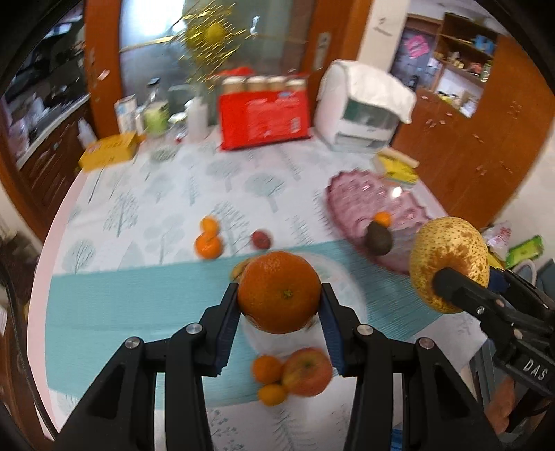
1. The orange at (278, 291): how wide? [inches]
Approx. 1.6 inches
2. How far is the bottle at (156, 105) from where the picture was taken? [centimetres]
Approx. 45.5 centimetres
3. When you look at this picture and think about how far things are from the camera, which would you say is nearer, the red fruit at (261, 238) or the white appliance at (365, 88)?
The red fruit
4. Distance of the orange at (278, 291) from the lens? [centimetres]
Approx. 9.7 centimetres
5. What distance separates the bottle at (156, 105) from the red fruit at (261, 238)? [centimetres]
Approx. 50.1 centimetres
